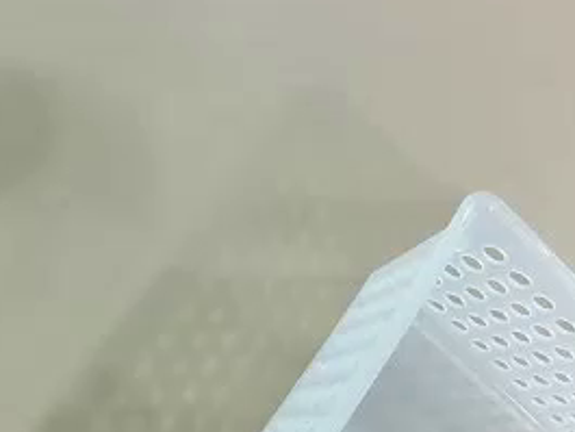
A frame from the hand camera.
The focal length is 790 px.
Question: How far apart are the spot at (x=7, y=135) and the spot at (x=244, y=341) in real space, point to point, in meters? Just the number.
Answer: 0.109

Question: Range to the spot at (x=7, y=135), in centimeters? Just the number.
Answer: 25.7

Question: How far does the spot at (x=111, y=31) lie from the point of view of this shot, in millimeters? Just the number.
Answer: 278

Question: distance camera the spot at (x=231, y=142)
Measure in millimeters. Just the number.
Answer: 285

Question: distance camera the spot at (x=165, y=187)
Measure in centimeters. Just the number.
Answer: 27.3

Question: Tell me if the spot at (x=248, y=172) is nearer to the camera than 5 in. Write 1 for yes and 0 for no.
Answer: 0

